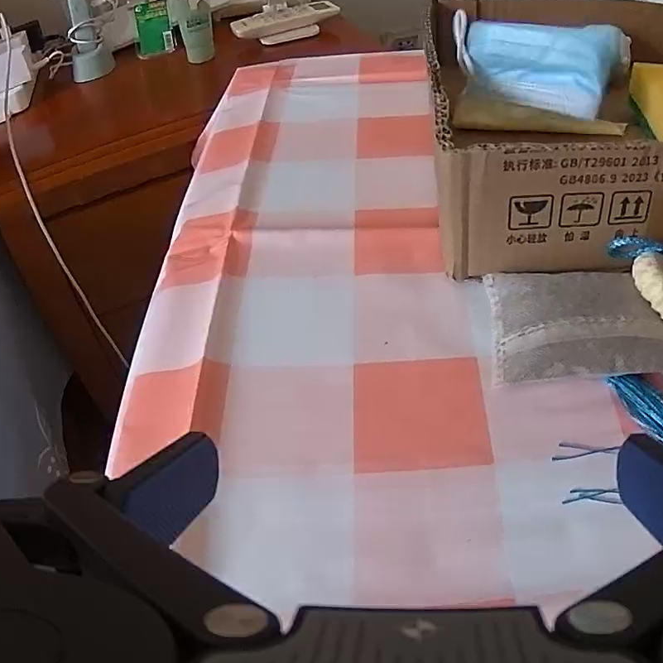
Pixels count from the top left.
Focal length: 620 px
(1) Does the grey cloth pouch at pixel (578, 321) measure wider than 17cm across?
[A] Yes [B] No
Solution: B
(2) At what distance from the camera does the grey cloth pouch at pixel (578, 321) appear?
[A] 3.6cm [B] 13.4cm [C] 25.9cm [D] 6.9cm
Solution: C
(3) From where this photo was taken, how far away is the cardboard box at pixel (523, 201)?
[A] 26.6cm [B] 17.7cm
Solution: A
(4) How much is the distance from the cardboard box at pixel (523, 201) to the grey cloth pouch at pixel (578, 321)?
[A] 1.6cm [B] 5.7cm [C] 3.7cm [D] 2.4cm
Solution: B
